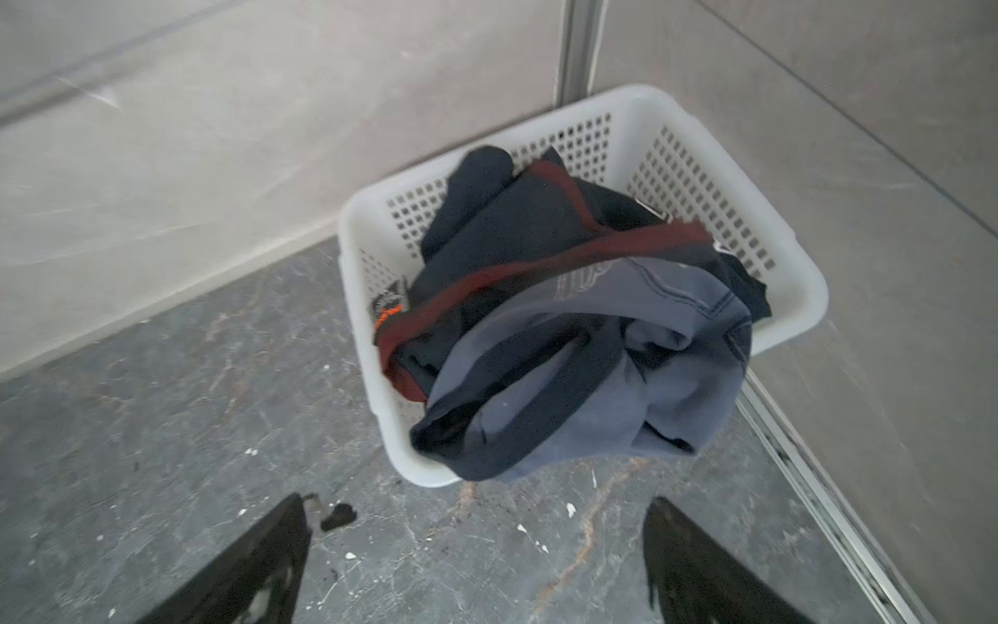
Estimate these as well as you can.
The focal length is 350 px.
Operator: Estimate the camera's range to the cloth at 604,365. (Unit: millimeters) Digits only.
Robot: 182
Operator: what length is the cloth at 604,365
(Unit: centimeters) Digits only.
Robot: 19.3
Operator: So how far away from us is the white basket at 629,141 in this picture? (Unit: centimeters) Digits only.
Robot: 38.9
